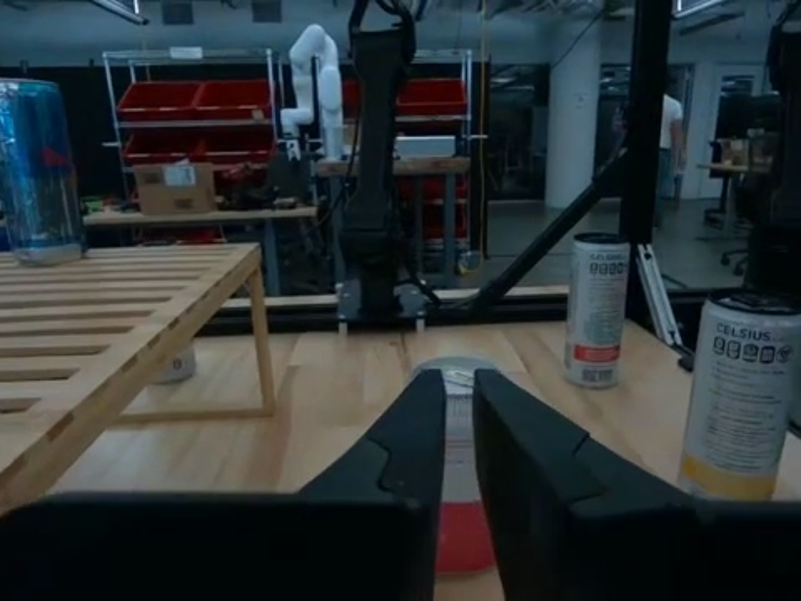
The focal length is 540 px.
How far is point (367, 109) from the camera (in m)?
0.740
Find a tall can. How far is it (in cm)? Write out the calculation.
Position in the image: (598, 264)
Opposite edges: (588, 387), (602, 234)
Apparent size = √((602 - 588)² + (387 - 234)²) = 154 px
Physical size ≈ 16.1 cm
Depth = focal length × physical size / apparent size = 540 × 16.1 / 154 = 56.5 cm
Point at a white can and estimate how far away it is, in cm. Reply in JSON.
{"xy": [753, 326], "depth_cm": 31.3}
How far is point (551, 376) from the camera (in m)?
0.605
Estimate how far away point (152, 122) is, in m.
3.691
